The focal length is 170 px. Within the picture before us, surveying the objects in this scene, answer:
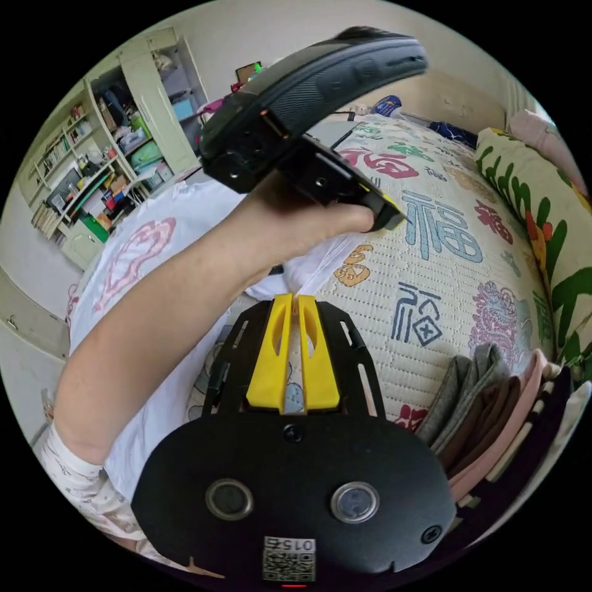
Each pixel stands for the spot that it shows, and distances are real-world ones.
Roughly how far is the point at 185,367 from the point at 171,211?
22.69 inches

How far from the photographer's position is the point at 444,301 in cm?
22.9

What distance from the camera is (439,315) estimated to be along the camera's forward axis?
0.726 ft

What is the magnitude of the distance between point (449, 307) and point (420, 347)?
0.10 meters

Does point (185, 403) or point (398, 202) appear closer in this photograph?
point (185, 403)

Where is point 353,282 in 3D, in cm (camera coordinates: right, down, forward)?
(9.3, -2.8, 26.9)

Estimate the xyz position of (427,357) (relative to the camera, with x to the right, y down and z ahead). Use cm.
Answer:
(19.3, 8.4, 20.0)

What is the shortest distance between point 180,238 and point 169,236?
0.203 feet

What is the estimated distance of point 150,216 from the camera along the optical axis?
1.784ft

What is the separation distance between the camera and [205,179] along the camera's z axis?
586 millimetres

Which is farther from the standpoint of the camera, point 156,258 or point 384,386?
point 156,258

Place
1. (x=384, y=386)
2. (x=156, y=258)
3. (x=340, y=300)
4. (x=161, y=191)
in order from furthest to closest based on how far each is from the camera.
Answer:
1. (x=161, y=191)
2. (x=156, y=258)
3. (x=340, y=300)
4. (x=384, y=386)

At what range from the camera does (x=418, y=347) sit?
0.21m

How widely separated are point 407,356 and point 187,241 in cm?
52.4

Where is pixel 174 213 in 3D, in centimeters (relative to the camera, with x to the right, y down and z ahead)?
(-42.9, -30.6, 48.1)

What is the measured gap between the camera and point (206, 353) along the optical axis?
255mm

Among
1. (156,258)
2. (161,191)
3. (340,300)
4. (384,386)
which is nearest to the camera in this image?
(384,386)

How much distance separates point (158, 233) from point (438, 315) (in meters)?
0.76

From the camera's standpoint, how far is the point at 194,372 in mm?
243

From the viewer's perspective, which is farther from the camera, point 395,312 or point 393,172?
point 393,172

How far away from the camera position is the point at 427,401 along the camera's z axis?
0.17 metres

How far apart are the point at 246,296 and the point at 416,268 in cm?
30.5

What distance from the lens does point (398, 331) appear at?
22.5 centimetres
